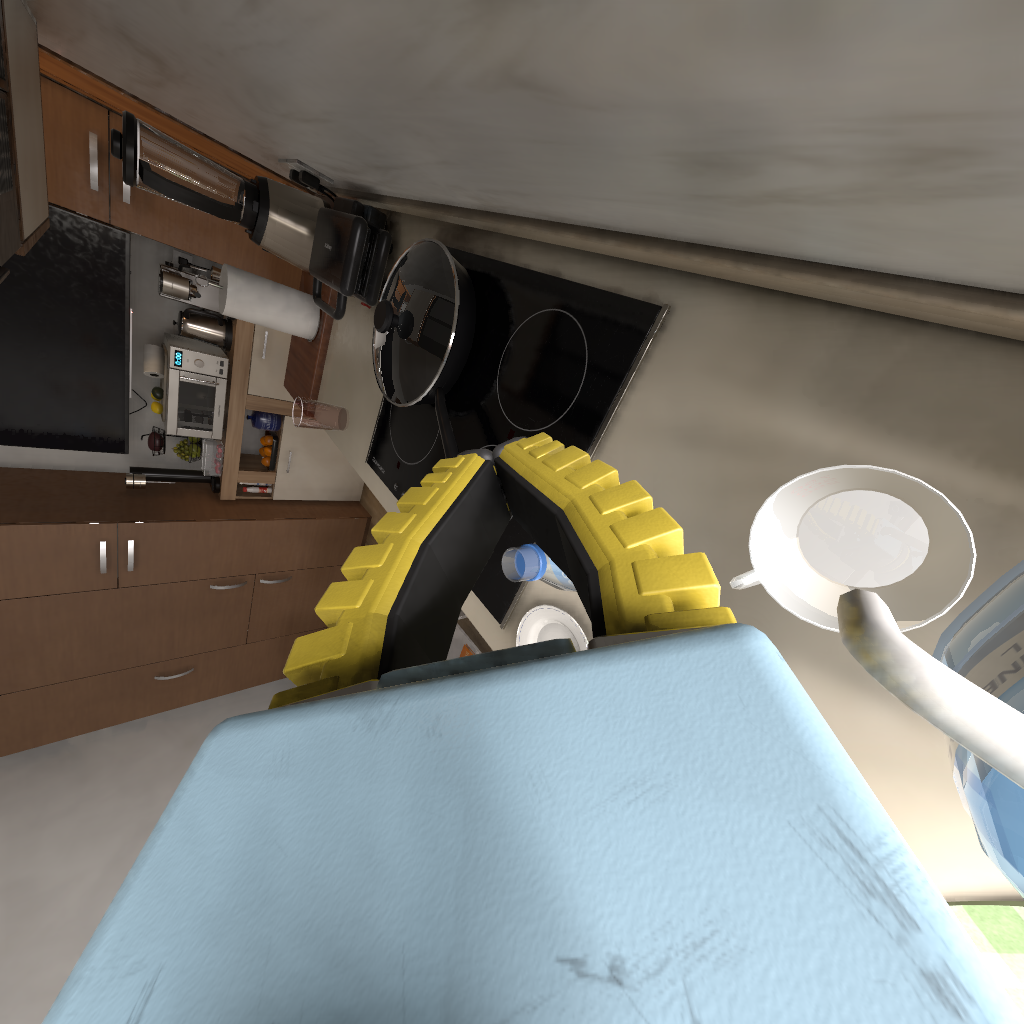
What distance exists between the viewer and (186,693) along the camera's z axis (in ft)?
8.693

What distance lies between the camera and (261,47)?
1.318ft

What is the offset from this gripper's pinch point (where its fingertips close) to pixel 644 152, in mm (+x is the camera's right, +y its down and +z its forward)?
(101, -254, 147)

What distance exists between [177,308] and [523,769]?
307.9 cm

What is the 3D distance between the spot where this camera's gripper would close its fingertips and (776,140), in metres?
0.265

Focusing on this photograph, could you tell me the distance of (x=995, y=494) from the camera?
29.1cm

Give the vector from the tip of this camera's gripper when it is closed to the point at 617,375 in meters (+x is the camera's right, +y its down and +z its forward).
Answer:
(0.140, -0.166, 0.363)

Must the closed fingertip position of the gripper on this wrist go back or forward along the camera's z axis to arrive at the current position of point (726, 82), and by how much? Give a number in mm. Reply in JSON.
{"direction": "forward", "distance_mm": 59}

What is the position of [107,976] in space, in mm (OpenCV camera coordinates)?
(-38, 44, 37)

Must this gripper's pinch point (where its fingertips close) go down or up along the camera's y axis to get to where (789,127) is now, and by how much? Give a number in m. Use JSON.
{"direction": "up", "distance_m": 0.195}

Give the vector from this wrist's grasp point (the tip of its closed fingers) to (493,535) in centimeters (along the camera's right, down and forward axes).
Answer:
(-0.3, 1.9, -0.9)

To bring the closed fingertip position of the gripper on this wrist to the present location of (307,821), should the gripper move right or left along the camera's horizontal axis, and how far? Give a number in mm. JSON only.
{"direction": "left", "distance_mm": 19}

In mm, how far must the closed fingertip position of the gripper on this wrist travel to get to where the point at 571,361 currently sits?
469

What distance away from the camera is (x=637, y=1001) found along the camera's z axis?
27mm

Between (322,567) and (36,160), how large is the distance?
2.458 m

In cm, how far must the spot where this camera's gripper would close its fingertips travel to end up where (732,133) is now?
26.8

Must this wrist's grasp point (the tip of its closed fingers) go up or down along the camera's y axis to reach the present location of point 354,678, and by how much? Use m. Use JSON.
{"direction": "down", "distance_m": 0.041}

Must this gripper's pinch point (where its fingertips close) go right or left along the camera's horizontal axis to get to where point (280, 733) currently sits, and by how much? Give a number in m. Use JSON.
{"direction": "left", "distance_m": 0.028}

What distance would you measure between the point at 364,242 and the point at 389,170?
0.852 feet

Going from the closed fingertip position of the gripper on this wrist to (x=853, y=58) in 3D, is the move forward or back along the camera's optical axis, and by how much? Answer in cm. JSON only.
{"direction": "forward", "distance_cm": 2.1}
